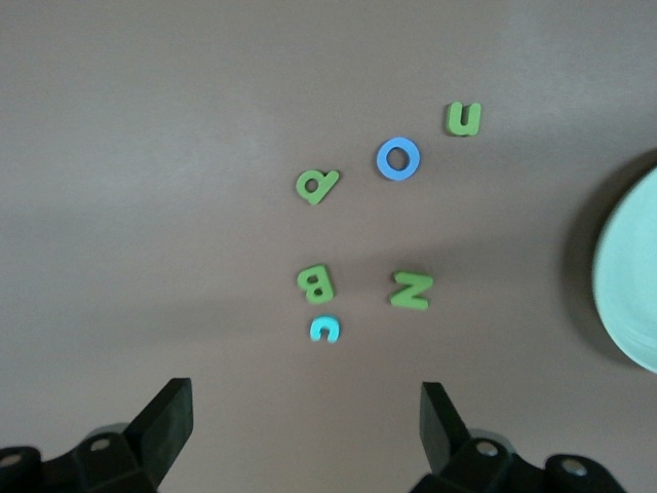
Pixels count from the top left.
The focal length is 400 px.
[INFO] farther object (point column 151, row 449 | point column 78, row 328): point column 78, row 328
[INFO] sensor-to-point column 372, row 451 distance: 38 centimetres
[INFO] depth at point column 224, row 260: 34 centimetres
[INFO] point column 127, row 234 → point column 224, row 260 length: 8 centimetres
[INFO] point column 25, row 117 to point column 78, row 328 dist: 18 centimetres
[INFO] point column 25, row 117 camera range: 31 centimetres
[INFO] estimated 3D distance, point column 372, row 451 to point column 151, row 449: 30 centimetres
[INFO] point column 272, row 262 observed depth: 34 centimetres
